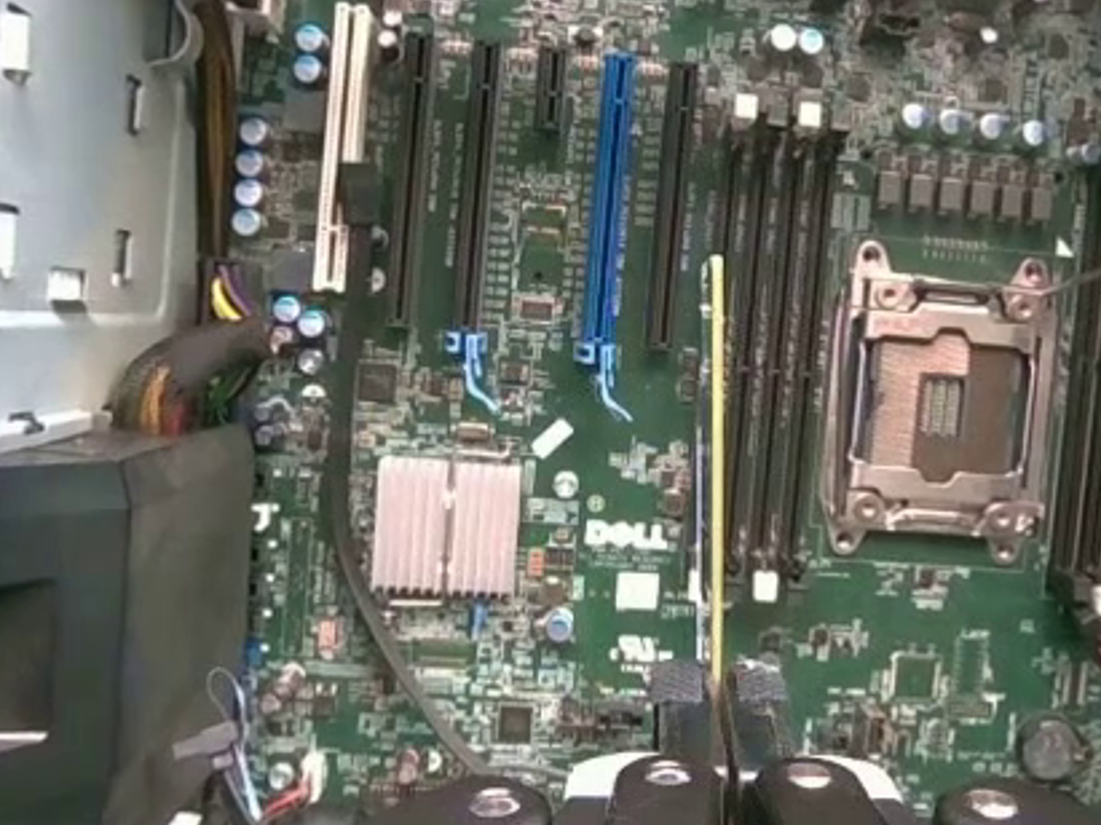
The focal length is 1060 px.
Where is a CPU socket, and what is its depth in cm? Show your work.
Location: (941, 365)
Opposite edges: (930, 532), (947, 278)
Span in pixels = √((947 - 930)² + (532 - 278)²) = 255 px
Real span ≈ 8.4 cm
Distance = focal length · real span / span in pixels = 1060 · 8.4 / 255 = 34.9 cm
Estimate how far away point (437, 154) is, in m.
0.329
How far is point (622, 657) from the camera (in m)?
0.343
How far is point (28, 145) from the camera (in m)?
0.211
